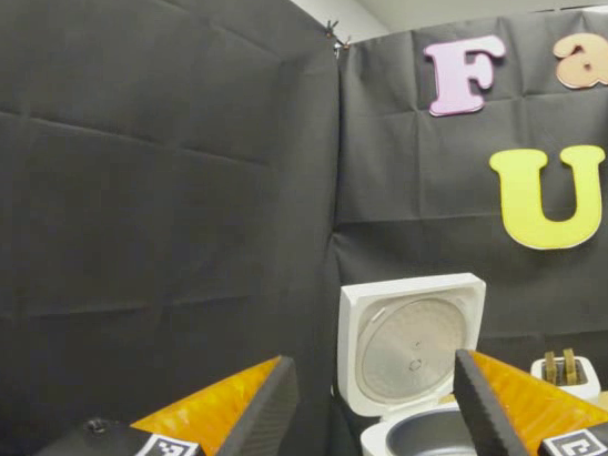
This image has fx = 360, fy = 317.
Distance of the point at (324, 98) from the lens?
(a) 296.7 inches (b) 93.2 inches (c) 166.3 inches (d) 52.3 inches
d
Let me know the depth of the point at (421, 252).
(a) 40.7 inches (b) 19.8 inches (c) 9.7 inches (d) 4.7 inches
a
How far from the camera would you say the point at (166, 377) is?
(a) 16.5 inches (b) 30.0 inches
b
